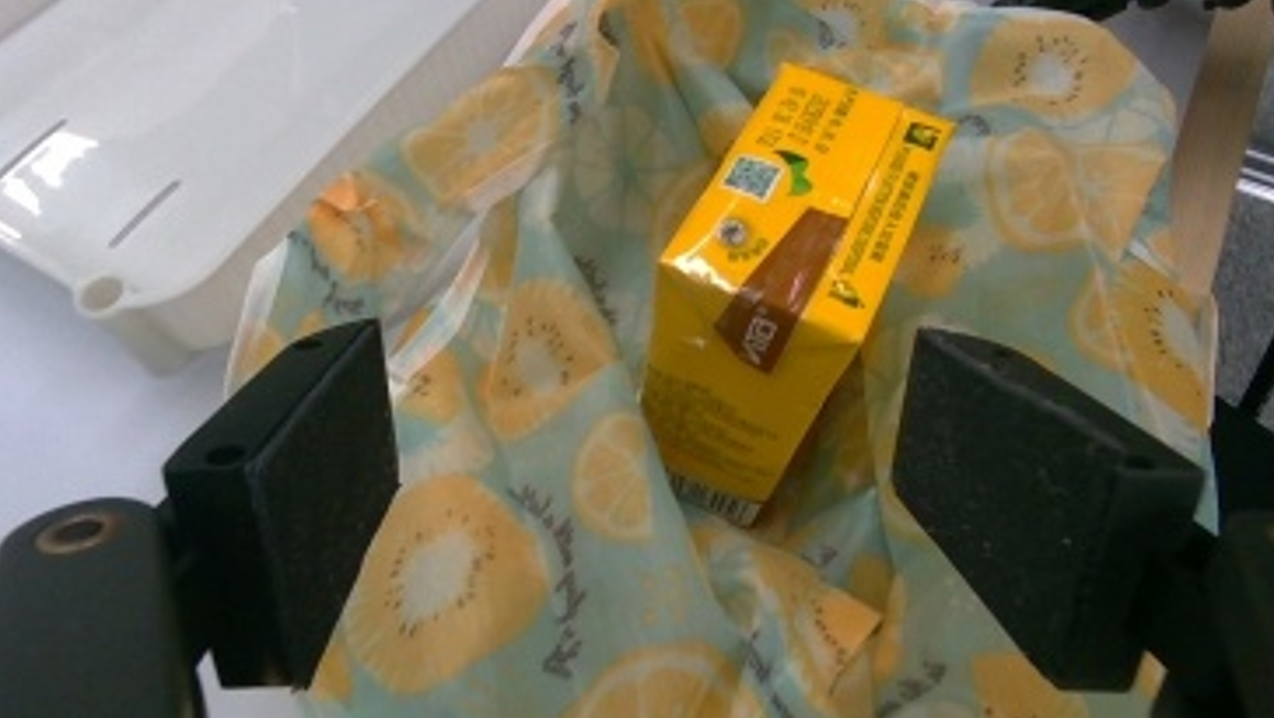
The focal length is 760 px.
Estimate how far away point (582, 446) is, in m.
0.174
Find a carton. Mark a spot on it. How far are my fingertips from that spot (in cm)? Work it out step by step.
Where the fingertips would meet: pixel (628, 359), depth: about 10.8 cm
Carton: pixel (782, 288), depth: about 13.8 cm
Forward = object depth - fingertip depth = 13.8 - 10.8 = 3.0 cm
Right of the fingertips: about 2.9 cm
Down from the fingertips: about -1.4 cm
Distance = sqrt(forward^2 + right^2 + down^2) = sqrt(3.0^2 + 2.9^2 + (-1.4)^2) = 4.4 cm
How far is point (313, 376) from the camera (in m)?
0.089
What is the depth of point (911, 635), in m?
0.165
